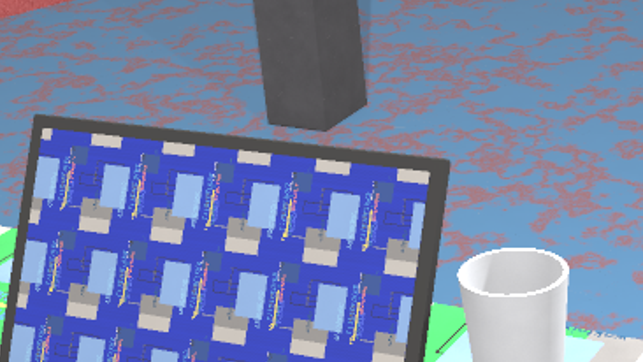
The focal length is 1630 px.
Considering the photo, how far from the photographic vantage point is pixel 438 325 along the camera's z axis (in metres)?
1.14

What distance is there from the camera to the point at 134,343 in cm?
104.8

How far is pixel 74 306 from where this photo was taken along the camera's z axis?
1072 mm

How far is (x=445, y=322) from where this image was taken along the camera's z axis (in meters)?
1.14

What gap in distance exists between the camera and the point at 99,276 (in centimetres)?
106.5
